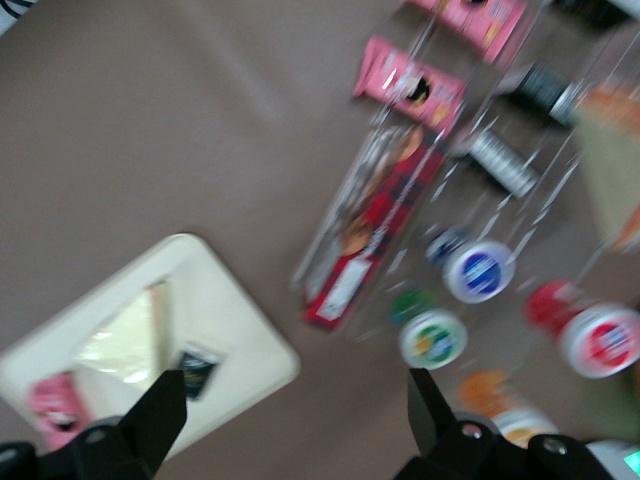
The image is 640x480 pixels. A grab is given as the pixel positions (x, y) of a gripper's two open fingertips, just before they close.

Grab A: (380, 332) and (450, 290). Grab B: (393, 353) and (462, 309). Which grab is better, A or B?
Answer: B

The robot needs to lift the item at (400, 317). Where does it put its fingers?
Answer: [[391, 349], [461, 309]]

